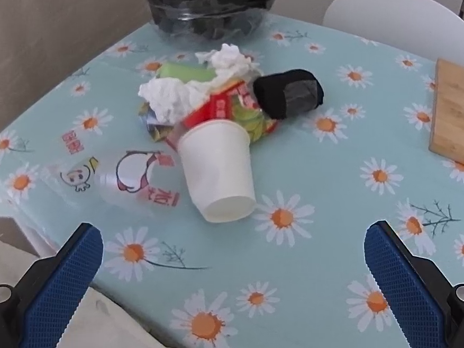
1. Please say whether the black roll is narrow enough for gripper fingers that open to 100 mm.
yes
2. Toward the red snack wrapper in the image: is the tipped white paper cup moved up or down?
up
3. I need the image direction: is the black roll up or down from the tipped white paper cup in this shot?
up
